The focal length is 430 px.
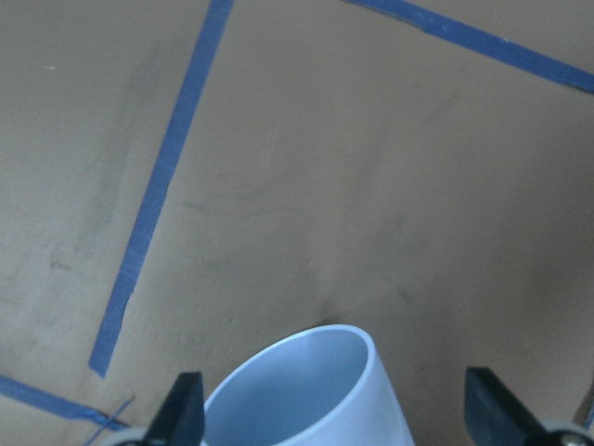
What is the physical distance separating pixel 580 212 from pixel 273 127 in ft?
0.505

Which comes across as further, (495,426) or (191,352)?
(191,352)

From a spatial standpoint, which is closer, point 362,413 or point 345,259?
point 362,413

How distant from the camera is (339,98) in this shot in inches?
8.06

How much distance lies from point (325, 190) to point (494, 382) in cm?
11.0

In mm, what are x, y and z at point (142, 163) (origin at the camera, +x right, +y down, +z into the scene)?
(-75, -29, 208)

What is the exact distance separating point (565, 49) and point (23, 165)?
0.265m

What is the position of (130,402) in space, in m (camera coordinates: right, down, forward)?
(-0.085, 0.090, 0.217)

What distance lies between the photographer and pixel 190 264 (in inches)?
8.33

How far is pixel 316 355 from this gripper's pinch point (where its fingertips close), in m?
0.044

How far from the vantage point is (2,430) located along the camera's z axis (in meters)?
0.219

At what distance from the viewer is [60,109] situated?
20.6 centimetres

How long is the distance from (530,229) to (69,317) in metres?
0.231

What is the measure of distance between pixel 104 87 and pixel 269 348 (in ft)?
0.486

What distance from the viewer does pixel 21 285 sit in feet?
0.699

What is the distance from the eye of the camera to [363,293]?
212 millimetres

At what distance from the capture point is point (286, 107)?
0.205m

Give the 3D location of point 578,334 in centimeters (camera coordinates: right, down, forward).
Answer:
(13.9, 5.5, 21.3)

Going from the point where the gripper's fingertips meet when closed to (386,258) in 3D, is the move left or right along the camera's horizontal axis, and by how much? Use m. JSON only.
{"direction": "right", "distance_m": 0.031}

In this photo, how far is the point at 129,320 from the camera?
21.4 centimetres

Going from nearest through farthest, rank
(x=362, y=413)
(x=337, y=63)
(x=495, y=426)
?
(x=495, y=426) < (x=362, y=413) < (x=337, y=63)

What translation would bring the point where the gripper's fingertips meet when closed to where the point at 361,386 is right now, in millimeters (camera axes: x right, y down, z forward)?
(12, 4, 5)

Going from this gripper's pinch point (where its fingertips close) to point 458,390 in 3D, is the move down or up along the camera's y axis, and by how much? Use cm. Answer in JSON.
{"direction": "down", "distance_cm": 2.5}

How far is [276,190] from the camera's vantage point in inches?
8.20

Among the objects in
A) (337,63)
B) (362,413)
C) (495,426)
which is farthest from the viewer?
(337,63)
